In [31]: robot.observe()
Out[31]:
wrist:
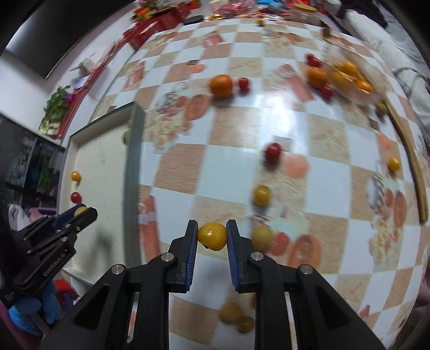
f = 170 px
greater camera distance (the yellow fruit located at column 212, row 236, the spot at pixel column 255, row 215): spot at pixel column 255, row 215
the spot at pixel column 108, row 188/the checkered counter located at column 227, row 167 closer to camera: checkered counter located at column 227, row 167
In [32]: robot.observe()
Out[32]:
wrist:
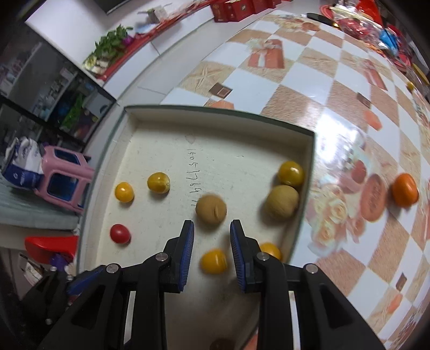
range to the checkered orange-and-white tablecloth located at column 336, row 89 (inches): 5.6
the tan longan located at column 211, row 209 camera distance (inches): 4.8
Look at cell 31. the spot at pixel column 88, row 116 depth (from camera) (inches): 45.5
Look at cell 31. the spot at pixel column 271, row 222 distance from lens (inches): 6.5
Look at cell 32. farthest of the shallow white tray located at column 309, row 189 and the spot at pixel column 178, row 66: spot at pixel column 178, row 66
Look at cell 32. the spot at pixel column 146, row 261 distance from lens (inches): 2.9
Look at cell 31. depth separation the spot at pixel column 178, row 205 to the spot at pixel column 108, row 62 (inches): 35.3
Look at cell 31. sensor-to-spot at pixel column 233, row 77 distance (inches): 9.0
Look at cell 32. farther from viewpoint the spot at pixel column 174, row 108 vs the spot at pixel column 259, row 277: spot at pixel column 174, row 108
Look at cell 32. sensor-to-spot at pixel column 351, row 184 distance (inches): 4.7
